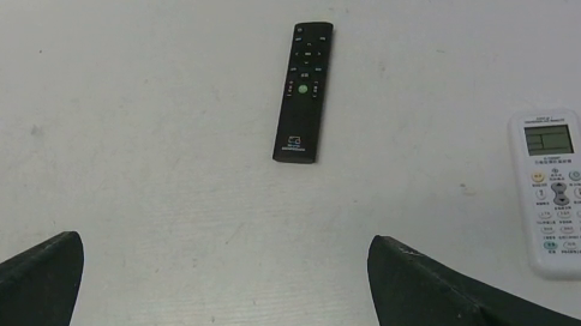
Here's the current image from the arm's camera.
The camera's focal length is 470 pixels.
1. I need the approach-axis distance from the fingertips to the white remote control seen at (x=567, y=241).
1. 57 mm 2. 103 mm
2. 103 mm
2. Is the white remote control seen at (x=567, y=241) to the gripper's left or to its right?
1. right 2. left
1. right
